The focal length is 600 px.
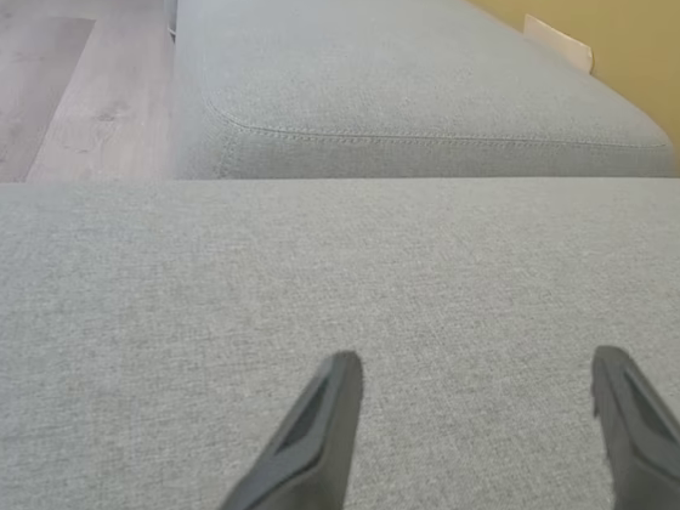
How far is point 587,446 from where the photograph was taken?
0.602 feet

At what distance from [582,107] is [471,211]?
1.341 ft

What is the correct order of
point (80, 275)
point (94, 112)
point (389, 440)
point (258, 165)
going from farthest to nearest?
point (94, 112) > point (258, 165) > point (80, 275) > point (389, 440)

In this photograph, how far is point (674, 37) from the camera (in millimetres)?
730

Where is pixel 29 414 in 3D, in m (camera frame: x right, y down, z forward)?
(-0.092, 0.049, 0.197)

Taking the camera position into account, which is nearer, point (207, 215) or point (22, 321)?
point (22, 321)

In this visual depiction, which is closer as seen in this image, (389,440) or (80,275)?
(389,440)

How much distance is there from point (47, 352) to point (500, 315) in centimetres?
16.6

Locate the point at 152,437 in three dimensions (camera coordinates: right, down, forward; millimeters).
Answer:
(-55, 55, 188)

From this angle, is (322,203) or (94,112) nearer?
(322,203)

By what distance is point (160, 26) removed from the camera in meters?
2.201

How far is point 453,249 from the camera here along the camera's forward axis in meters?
0.293

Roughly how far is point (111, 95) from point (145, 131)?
24.1 cm

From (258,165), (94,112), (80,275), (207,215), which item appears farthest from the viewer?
(94,112)

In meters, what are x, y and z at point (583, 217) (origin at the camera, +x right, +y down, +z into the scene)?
(0.146, -0.024, 0.342)

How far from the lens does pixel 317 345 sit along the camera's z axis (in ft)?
0.736

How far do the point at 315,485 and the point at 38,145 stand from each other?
1371mm

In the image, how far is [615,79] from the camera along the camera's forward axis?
0.851 meters

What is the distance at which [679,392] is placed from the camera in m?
0.206

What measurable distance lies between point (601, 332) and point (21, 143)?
4.288 ft

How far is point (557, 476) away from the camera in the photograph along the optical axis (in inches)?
6.84

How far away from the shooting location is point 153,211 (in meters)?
0.325

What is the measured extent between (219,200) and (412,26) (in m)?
0.602
